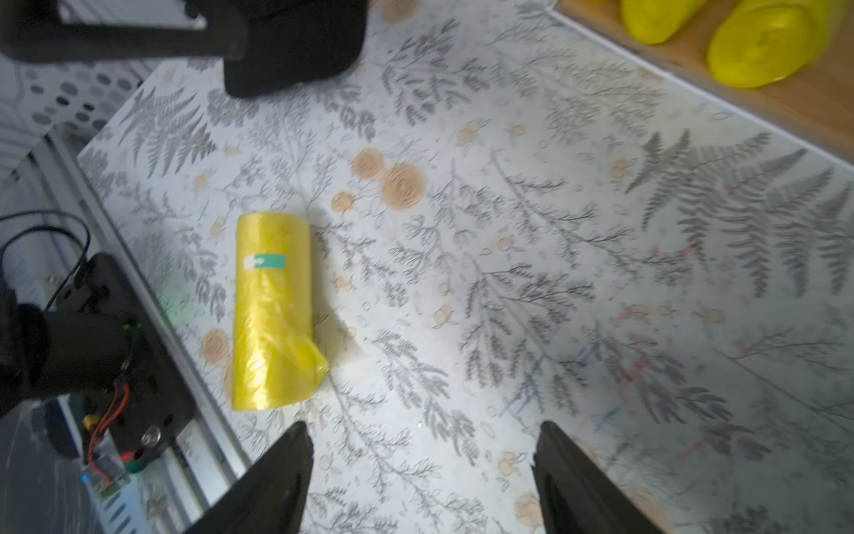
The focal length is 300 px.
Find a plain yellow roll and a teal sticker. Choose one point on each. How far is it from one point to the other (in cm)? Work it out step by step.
Plain yellow roll: at (654, 19), depth ≈ 19.9 cm
Teal sticker: at (259, 260), depth ≈ 21.1 cm
Gap in the image plane ≈ 30.8 cm
Depth gap = 21.1 − 19.9 = 1.2 cm
Straight-line distance = √(gap in the image plane² + depth gap²) = √(30.8² + 1.2²) = 30.8 cm
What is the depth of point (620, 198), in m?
0.21
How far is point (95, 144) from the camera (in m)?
0.36
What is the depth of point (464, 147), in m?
0.25
